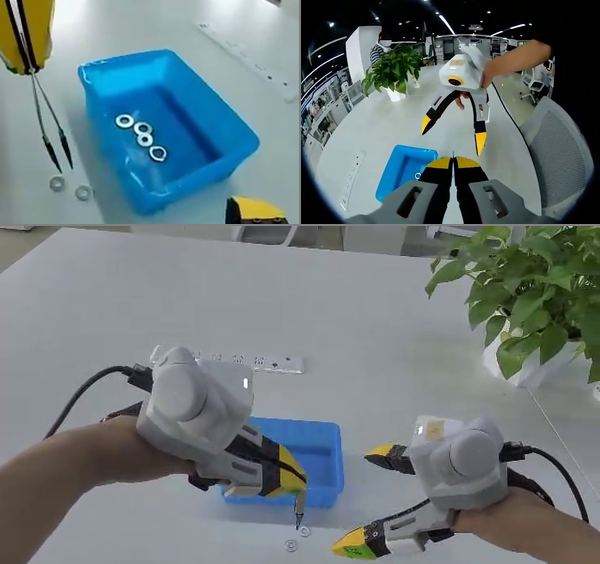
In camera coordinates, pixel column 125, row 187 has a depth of 0.191 m.
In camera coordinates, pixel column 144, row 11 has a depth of 0.519 m.
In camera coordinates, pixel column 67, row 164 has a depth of 0.211 m.
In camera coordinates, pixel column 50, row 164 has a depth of 0.207 m.
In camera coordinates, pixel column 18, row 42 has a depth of 0.096 m.
